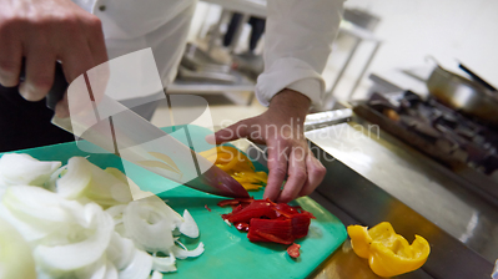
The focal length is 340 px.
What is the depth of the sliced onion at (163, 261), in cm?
57.7
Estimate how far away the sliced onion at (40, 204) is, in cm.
50.7
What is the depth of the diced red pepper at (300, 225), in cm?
75.6
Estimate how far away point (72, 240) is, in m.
0.483
